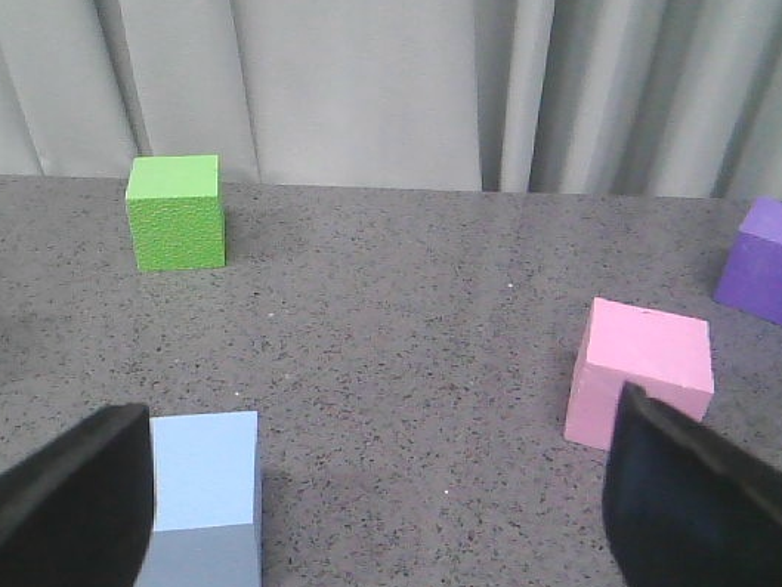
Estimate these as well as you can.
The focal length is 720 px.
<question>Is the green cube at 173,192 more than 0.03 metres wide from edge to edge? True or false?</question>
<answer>true</answer>
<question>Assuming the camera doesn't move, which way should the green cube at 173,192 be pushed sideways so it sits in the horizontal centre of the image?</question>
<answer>right</answer>
